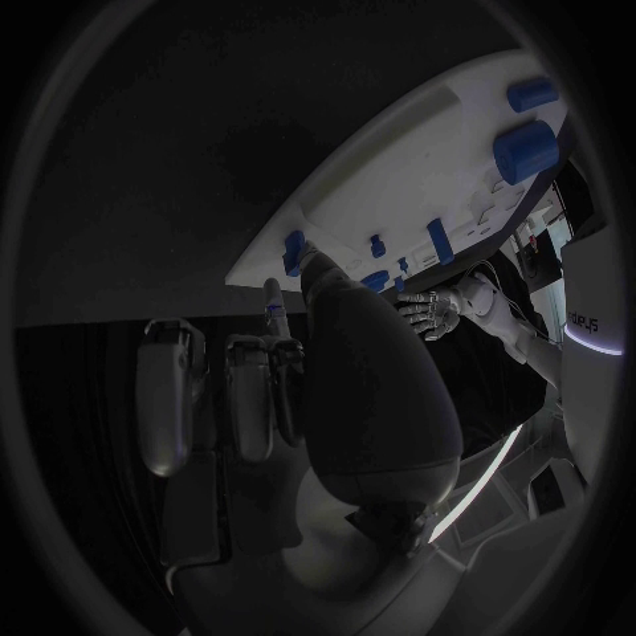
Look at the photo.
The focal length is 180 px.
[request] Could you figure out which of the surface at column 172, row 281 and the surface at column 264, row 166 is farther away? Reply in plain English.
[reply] The surface at column 172, row 281, I'd say.
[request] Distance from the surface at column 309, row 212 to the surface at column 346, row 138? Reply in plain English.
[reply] 4.4 cm or so.
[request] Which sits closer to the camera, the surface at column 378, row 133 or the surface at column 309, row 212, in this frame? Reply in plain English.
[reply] I'd say the surface at column 378, row 133.
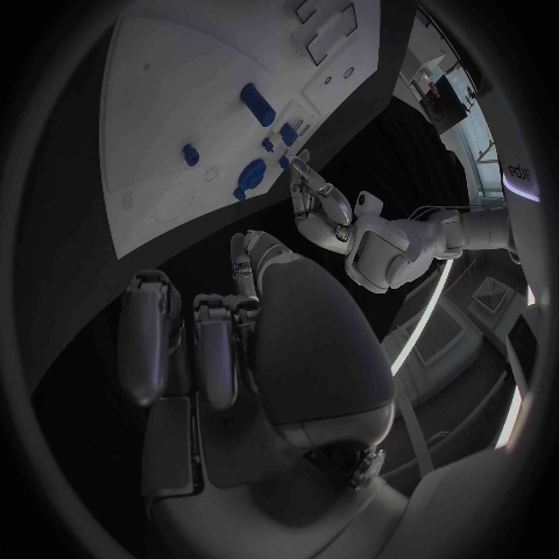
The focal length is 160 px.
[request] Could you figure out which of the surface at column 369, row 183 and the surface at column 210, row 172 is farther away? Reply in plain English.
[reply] The surface at column 369, row 183, I'd say.
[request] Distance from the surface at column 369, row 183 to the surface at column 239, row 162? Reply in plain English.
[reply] 103.4 cm or so.
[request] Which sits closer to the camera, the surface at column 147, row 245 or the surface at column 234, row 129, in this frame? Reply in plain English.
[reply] I'd say the surface at column 234, row 129.
